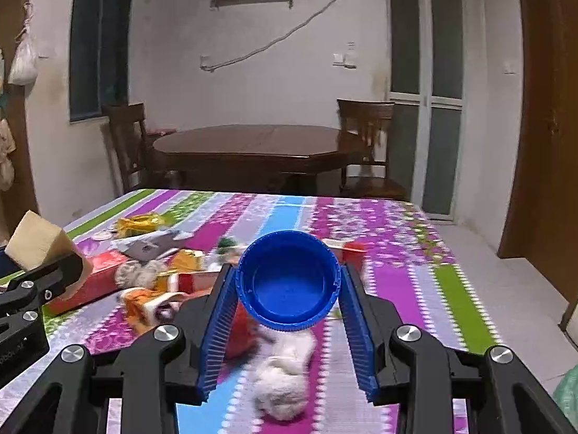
### To guard the blue bottle cap near (287, 273) against a sideways collision with the sponge, on which side of the blue bottle cap near (287, 273) should a bumper go, right or left?
left

### To crop the sponge out of this picture while leaving the blue bottle cap near (287, 273) in, which edge, right or left, should the crop come from?
left

